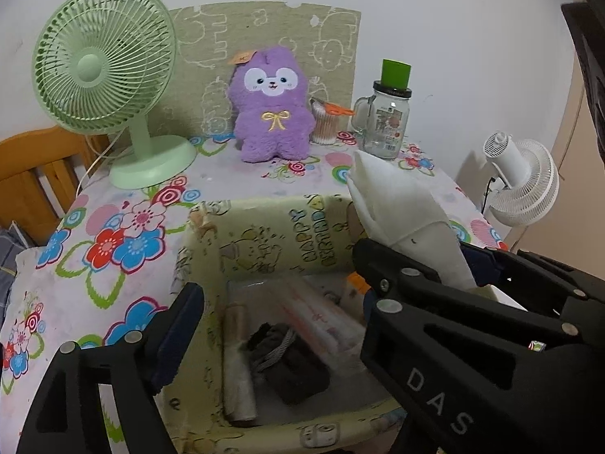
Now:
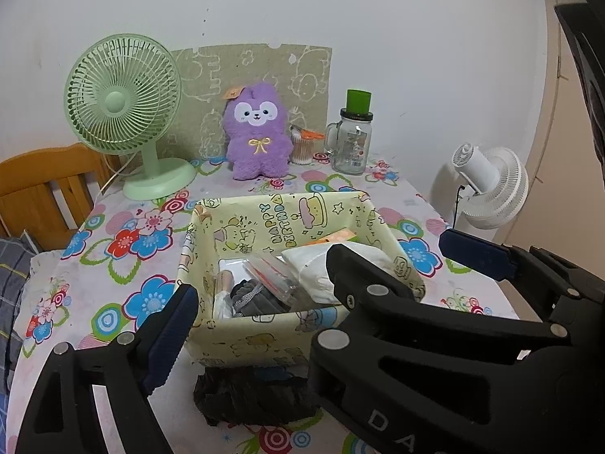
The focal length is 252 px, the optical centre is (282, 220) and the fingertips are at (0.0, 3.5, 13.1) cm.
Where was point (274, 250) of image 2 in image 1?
[305, 270]
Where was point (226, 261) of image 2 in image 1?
[238, 284]
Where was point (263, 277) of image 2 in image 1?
[295, 319]
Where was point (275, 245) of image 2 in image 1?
[308, 264]
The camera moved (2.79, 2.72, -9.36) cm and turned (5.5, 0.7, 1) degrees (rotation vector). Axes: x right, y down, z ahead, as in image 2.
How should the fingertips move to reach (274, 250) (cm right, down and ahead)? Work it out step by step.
Match in image 1: (305, 270)
Lens distortion: small
Without the rotation = (305, 270) rotated by (-5.5, -0.7, -1) degrees = (304, 295)
Parallax in y = 295 − 250 = 45 px
Pixels from centre = 295 − 220 = 75 px
Depth = (focal length × move down − pixels from centre × move ahead) ÷ parallax = (252 × 2.72 − 75 × (-9.36)) ÷ 45 = (685.44 − (-702)) ÷ 45 = 1387.44 ÷ 45 = 30.8 cm
Right of the camera = (x − centre x) × depth ÷ focal length = (274 − 282) × 30.8 ÷ 252 = -1.0 cm
Down from the camera = (y − centre y) × depth ÷ focal length = (250 − 220) × 30.8 ÷ 252 = 3.7 cm
Offset = (right, down, depth) − fingertips = (-1.0, 3.7, 30.8) − (0.0, 3.5, 13.1) = (-1.0, 0.2, 17.7) cm
Between the fingers? no
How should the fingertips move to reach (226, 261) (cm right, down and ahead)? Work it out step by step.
Match in image 1: (238, 284)
Lens distortion: small
Without the rotation = (238, 284) rotated by (-5.5, -0.7, -1) degrees = (235, 311)
Parallax in y = 311 − 261 = 50 px
Pixels from centre = 311 − 220 = 91 px
Depth = (focal length × move down − pixels from centre × move ahead) ÷ parallax = (252 × 2.72 − 91 × (-9.36)) ÷ 50 = (685.44 − (-851.76)) ÷ 50 = 1537.2 ÷ 50 = 30.7 cm
Right of the camera ≈ -7.0 cm
Down from the camera ≈ 5.2 cm
Offset = (right, down, depth) − fingertips = (-7.0, 5.2, 30.7) − (0.0, 3.5, 13.1) = (-7.0, 1.7, 17.6) cm
Between the fingers? no
